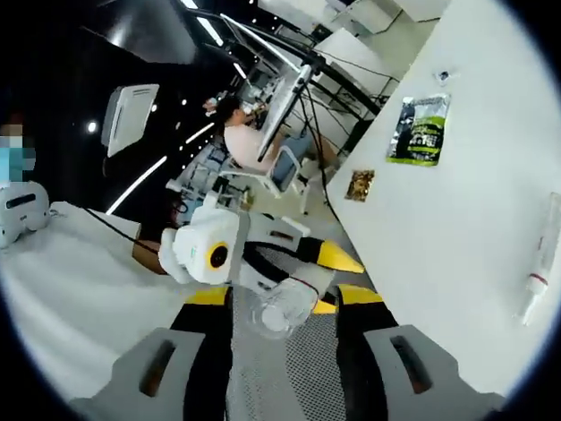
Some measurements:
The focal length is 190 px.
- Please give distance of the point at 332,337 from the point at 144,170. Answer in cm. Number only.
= 442.9
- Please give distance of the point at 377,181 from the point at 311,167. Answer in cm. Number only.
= 180.1
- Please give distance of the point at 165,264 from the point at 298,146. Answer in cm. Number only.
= 139.3
